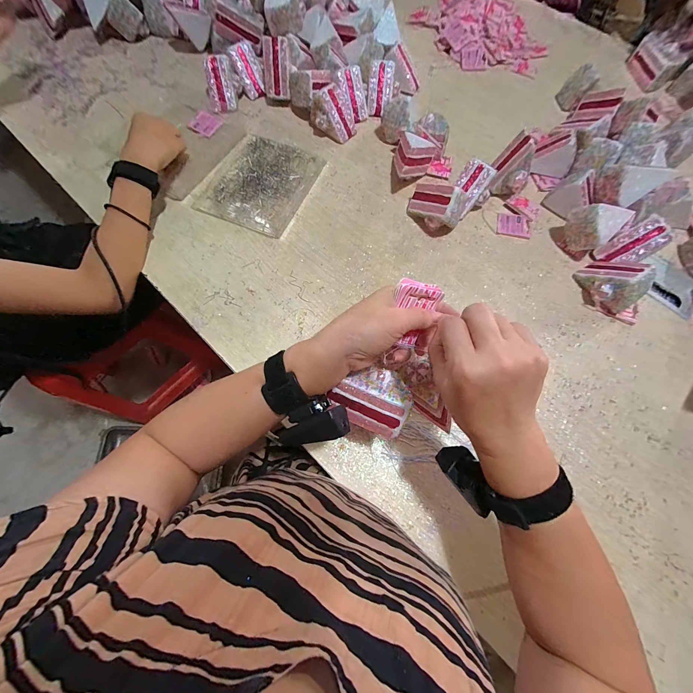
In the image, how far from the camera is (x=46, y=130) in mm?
555

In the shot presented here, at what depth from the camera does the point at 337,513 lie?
27.5cm

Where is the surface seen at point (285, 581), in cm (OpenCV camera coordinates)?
(-3.9, 14.9, 18.6)

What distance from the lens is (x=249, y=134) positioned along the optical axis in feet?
1.878

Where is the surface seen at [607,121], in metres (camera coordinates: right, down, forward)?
(0.465, -0.401, 0.520)

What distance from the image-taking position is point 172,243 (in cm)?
49.5

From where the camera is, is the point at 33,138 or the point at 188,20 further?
the point at 188,20

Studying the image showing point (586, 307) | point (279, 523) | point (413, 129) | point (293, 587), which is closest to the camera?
point (293, 587)

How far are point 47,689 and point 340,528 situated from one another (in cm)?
17.8

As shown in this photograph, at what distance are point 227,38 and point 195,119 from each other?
0.582ft

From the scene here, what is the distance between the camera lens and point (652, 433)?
1.341 ft

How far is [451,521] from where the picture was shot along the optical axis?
373 mm

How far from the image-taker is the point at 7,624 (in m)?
0.125

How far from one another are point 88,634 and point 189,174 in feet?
2.076

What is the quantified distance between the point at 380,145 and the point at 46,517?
693 millimetres

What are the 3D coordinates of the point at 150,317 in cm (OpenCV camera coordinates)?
(-68.3, -9.9, 101.5)

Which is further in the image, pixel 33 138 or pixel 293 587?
pixel 33 138

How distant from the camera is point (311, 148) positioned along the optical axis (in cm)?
56.9

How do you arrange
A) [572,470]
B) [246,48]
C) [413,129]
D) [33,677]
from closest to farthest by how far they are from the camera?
1. [33,677]
2. [572,470]
3. [413,129]
4. [246,48]

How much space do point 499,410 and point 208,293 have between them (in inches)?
17.29

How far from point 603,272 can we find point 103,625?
2.138 feet

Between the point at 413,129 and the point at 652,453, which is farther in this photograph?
the point at 413,129

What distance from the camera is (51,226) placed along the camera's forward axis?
64.2 centimetres
